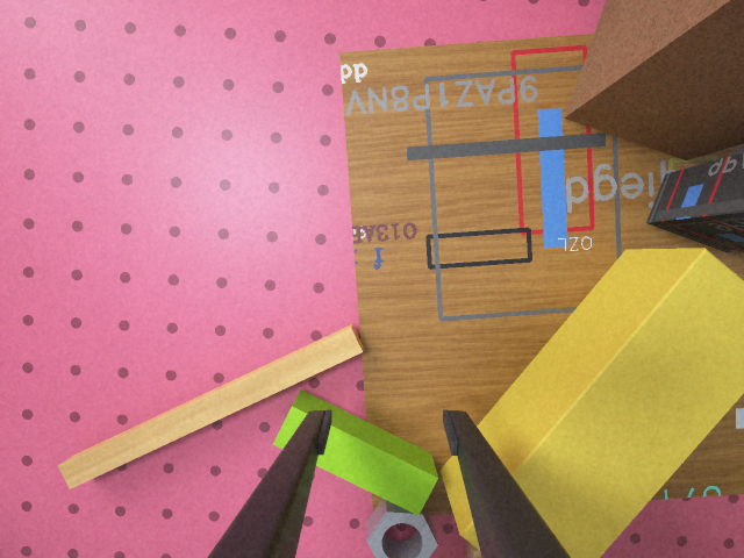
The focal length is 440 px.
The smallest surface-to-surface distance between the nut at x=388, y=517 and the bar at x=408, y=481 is 0.4 centimetres.
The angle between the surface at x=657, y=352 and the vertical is 90°.
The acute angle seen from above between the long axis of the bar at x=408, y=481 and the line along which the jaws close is 27°.
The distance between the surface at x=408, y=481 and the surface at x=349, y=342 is 5.9 centimetres.
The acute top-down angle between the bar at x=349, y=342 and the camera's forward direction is 62°.
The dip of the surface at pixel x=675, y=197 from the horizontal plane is 90°.
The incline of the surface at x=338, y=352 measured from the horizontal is 0°.
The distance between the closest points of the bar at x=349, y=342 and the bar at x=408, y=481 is 0.5 centimetres.
